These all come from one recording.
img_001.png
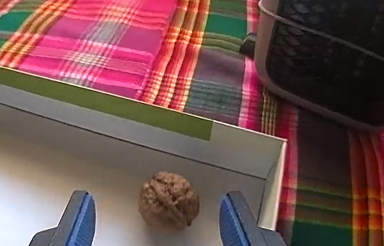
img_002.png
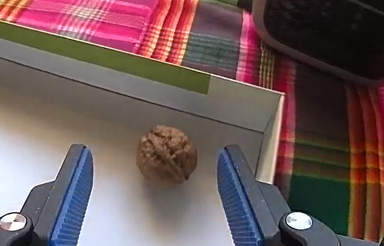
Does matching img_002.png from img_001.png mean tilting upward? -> No
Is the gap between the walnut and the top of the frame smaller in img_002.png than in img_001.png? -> Yes
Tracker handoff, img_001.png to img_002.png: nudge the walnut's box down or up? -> Up
